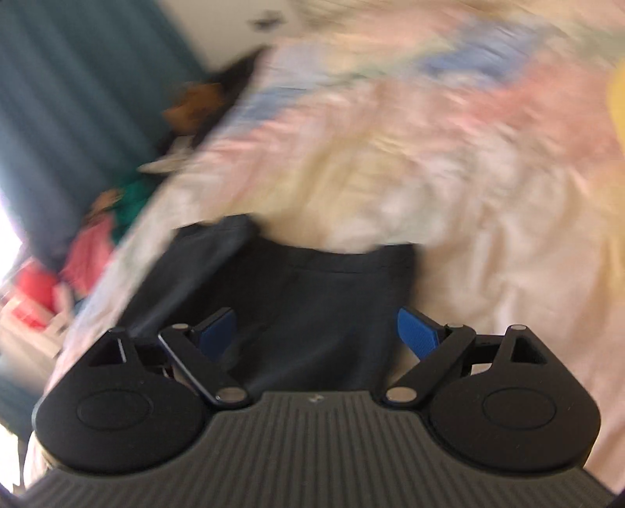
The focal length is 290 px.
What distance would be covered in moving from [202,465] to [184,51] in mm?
1841

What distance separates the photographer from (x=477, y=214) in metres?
0.220

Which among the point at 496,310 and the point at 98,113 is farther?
the point at 98,113

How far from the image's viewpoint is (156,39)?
112.0 centimetres

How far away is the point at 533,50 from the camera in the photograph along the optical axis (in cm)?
26.3

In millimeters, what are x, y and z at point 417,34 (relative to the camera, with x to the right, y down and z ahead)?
(199, -423, 450)

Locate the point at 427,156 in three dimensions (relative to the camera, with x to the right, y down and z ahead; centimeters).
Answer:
(11.8, -9.5, 28.8)

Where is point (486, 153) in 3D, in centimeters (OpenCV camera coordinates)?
(16.9, -9.2, 24.7)

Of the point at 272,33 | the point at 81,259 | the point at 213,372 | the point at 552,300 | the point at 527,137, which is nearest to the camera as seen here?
the point at 213,372

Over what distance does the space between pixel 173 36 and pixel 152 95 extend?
390mm

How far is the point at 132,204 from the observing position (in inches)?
42.11

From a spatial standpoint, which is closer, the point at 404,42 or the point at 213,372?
the point at 213,372

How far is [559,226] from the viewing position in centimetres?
17.1

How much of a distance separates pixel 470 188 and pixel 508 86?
0.183m

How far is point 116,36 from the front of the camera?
96.0cm

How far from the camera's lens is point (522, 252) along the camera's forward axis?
0.181 m

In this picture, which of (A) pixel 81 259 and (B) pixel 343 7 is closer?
(B) pixel 343 7

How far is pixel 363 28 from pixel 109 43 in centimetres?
139.1

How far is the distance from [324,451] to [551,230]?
0.751 ft

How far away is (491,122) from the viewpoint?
0.261 meters

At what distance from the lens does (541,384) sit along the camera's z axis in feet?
0.161

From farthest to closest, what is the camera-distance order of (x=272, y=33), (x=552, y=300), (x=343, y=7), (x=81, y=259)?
(x=272, y=33), (x=81, y=259), (x=343, y=7), (x=552, y=300)
